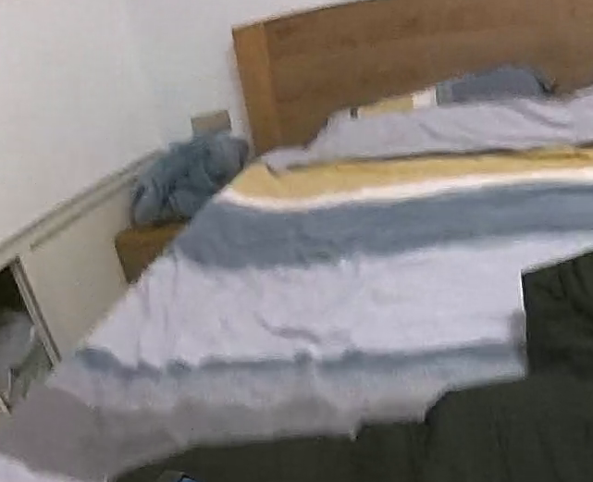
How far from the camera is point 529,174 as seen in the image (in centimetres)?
120.0

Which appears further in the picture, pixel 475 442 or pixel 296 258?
pixel 296 258

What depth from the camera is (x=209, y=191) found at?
176.8 cm

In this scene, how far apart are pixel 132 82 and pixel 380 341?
162.6cm

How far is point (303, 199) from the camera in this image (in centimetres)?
136.4

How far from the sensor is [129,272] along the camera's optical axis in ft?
6.26

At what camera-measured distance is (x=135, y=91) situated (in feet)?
6.59

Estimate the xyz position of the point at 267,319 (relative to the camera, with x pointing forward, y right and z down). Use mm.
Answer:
(872, -45, 118)

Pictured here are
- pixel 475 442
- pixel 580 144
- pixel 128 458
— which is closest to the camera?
pixel 475 442

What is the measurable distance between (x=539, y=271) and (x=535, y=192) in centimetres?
53.9

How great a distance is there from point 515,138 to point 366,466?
3.619ft

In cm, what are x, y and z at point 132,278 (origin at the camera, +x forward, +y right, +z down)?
(191.5, -56.9, 11.2)

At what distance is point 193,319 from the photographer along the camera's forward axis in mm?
920

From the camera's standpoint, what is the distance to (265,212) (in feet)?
4.32

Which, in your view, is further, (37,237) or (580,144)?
(37,237)

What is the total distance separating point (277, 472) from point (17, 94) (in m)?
1.47

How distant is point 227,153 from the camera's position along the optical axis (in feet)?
5.95

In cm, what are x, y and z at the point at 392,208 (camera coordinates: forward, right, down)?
(119.9, 20.2, -6.9)

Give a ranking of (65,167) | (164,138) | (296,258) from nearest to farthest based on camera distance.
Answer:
1. (296,258)
2. (65,167)
3. (164,138)

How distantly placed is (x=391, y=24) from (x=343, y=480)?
4.860 feet

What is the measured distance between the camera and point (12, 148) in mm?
1515

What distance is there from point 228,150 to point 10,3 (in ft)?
2.87

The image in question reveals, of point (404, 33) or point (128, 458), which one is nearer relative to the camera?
point (128, 458)
